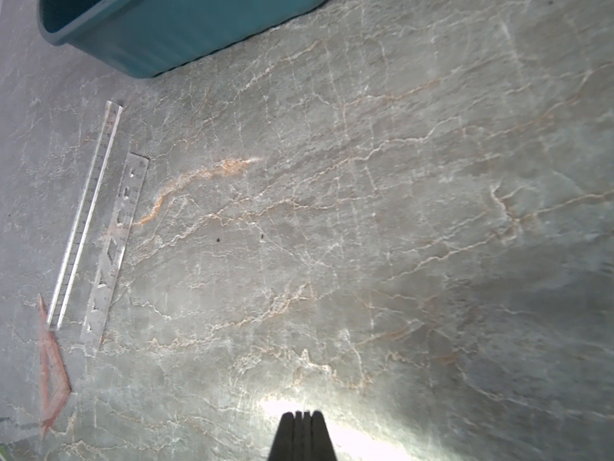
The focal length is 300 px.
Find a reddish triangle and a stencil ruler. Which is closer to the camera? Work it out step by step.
Reddish triangle: pixel (52, 366), depth: about 29.0 cm
Stencil ruler: pixel (116, 240), depth: about 25.7 cm
Compare the depths: 25.7 < 29.0
Closer to the camera: stencil ruler
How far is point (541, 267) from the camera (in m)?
0.114
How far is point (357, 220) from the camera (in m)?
0.152
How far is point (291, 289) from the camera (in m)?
0.167
